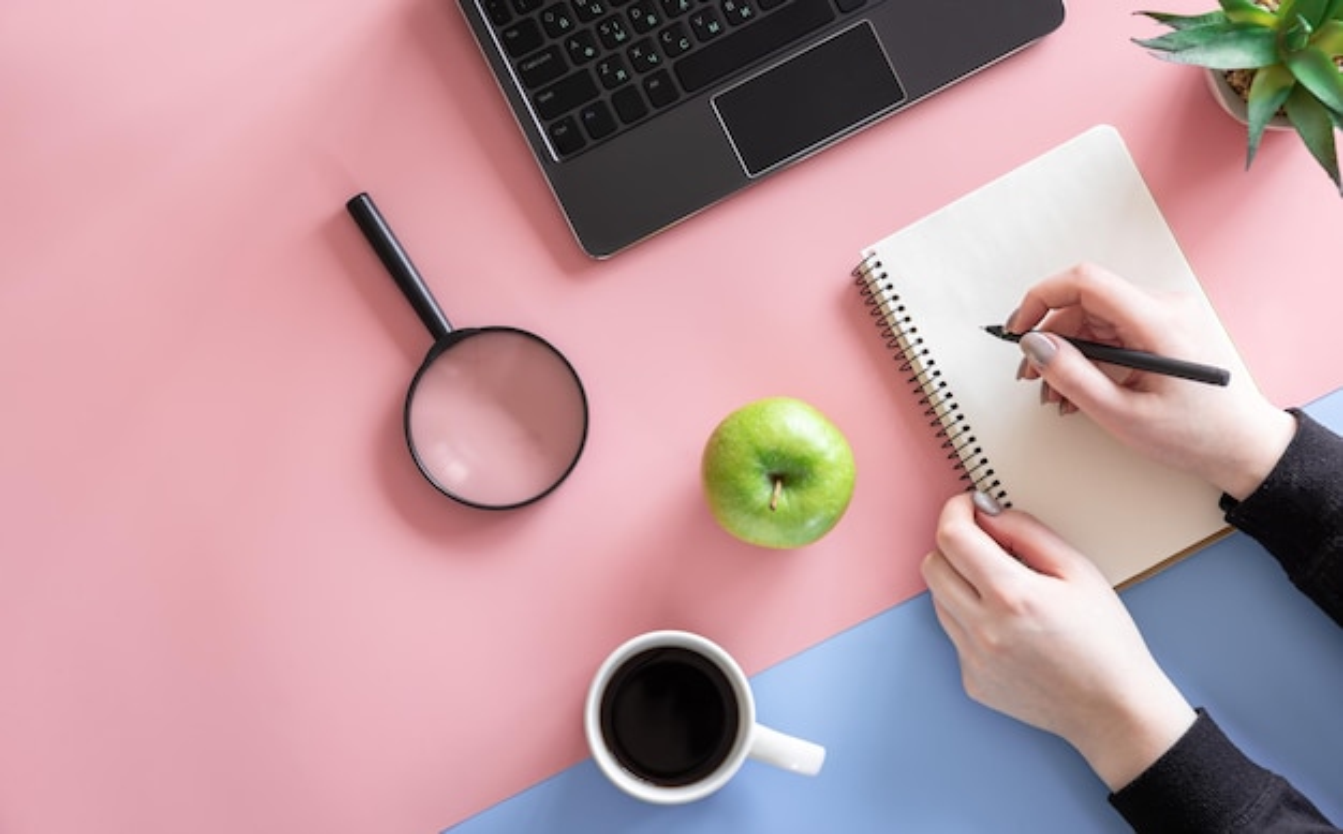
Could you estimate how far the blank notebook page is from the camera?
Answer: About 31.4 in from the camera.
Give me the range from the camera to the white coffee mug.
Answer: The depth is 30.6 in.
I want to know how far the green apple is from the camera.
Answer: I'd estimate 29.7 in.
Estimate the true distance between the blank notebook page at x=983, y=367 and the green apple at x=777, y=472.
Answer: ~5.0 in
